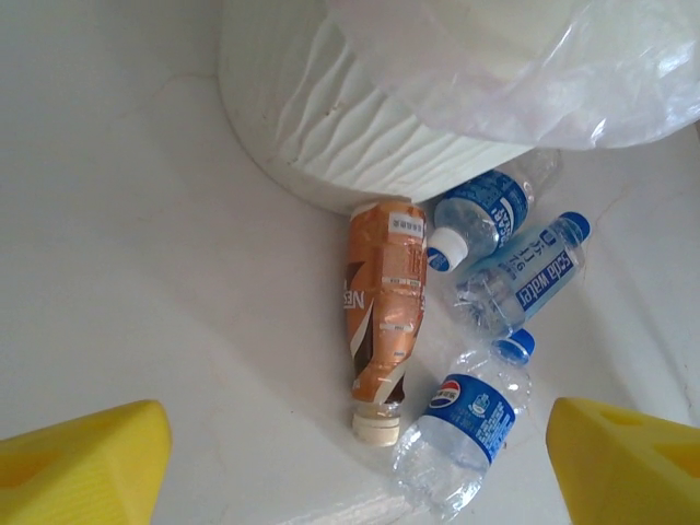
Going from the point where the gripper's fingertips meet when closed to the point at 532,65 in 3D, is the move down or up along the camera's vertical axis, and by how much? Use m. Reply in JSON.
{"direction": "up", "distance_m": 0.089}

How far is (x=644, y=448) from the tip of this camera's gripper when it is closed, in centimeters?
5.2

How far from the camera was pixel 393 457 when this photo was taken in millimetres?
310

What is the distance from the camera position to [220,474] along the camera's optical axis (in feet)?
0.878

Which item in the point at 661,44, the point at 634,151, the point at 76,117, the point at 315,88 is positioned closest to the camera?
the point at 661,44

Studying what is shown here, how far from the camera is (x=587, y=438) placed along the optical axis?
7.9cm

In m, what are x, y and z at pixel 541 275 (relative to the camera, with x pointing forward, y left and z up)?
(0.341, -0.152, -0.011)

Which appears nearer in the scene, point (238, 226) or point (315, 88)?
point (315, 88)

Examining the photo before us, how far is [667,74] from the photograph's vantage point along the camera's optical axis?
0.109 meters

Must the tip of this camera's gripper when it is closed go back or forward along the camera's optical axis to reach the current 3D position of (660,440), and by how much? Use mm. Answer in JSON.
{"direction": "back", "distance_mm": 23}

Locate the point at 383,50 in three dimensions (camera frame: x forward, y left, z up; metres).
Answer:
(0.154, -0.012, 0.076)

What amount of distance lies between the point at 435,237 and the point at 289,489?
205mm

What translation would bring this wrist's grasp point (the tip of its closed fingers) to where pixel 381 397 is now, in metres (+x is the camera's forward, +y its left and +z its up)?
(0.192, -0.019, -0.055)

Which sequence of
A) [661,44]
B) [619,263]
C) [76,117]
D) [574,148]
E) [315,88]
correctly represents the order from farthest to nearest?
[619,263] → [76,117] → [315,88] → [574,148] → [661,44]

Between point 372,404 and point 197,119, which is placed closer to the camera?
point 372,404

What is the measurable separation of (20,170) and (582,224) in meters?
0.439

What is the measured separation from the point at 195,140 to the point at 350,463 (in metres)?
0.255

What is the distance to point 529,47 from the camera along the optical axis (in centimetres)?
11.9

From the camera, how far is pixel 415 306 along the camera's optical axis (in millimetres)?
290

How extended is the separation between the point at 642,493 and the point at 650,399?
0.479 m

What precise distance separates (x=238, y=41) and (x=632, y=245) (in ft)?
1.551

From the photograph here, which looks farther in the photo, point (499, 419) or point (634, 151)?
point (634, 151)

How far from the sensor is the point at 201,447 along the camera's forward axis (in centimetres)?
26.7

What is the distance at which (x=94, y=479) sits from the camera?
6.9 centimetres

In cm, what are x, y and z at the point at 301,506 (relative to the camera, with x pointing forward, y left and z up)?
(28.3, 3.3, -16.2)

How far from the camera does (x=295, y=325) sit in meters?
0.309

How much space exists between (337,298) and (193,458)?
0.470 ft
